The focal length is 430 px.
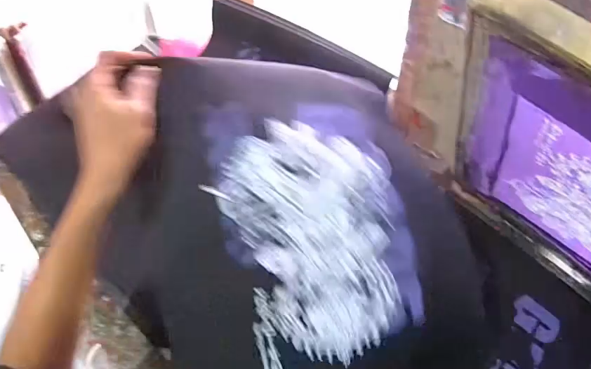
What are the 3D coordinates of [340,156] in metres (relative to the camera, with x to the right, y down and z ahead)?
(0.048, -0.030, 0.463)

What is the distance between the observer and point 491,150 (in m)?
0.465

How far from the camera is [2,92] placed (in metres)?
1.327

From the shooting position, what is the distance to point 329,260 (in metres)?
0.433

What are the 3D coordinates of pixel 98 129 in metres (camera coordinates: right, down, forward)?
(-0.180, -0.053, 0.365)

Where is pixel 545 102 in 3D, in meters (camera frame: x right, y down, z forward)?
(0.208, -0.071, 0.312)

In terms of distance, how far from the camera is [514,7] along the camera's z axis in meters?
0.266

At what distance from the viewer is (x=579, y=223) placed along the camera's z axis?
1.446 feet

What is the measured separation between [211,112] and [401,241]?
0.787 feet

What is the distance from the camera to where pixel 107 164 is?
0.365 meters

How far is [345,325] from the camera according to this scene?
0.436m

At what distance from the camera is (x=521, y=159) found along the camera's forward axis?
0.429 metres

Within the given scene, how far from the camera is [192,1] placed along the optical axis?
0.829 m

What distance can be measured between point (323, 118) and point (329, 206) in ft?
0.353
